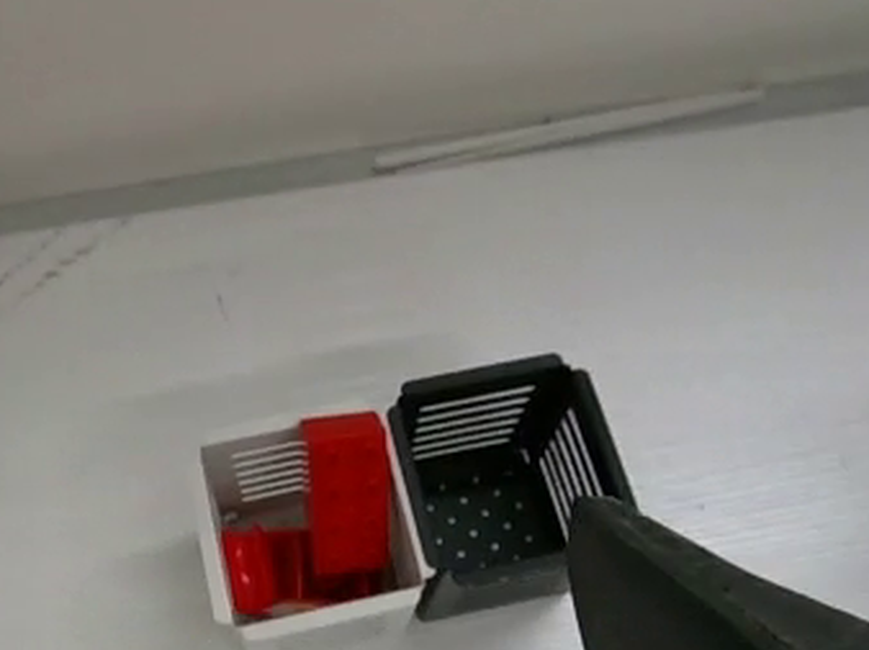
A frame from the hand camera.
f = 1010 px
Input: camera to the black bin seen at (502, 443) distance pls
Answer in cm. Answer in JSON.
Output: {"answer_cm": 49.2}
Input: The gripper must shift which way to line up with the black bin, left or right? Answer in JSON.
Output: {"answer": "right"}
